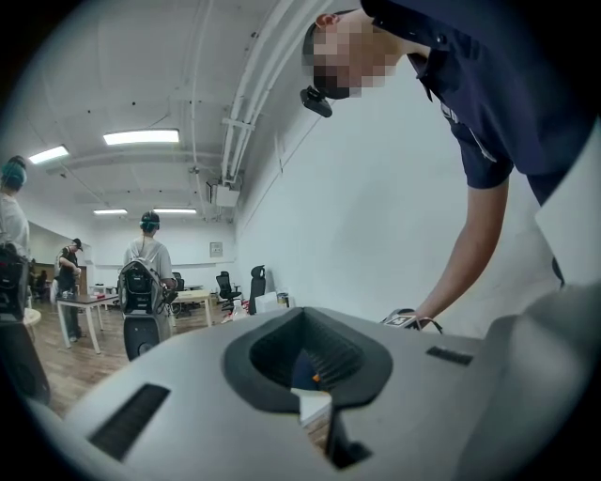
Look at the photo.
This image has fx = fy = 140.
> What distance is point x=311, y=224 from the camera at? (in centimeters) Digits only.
101.2
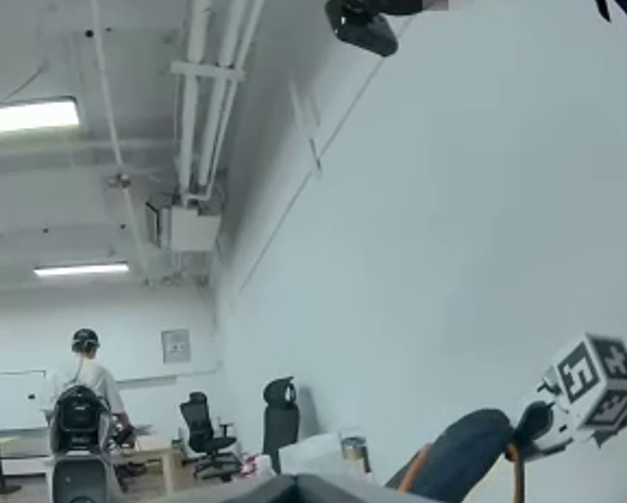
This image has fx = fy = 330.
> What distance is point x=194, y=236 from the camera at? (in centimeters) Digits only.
353.0
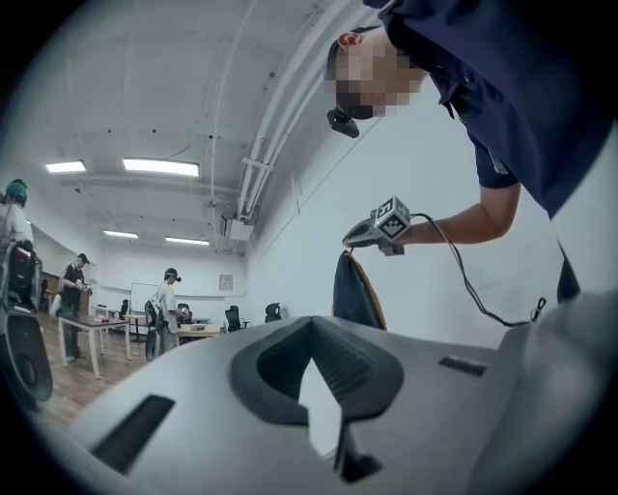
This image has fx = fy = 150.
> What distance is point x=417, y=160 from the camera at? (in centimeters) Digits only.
55.4
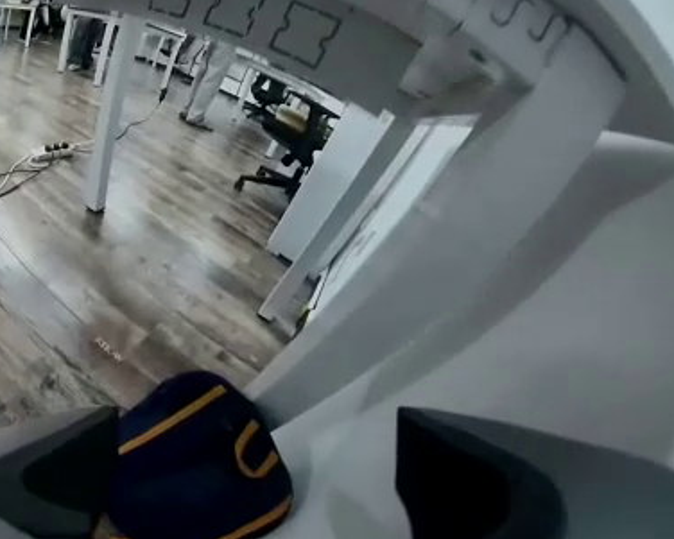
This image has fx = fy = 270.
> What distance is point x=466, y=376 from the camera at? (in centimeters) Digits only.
19.6
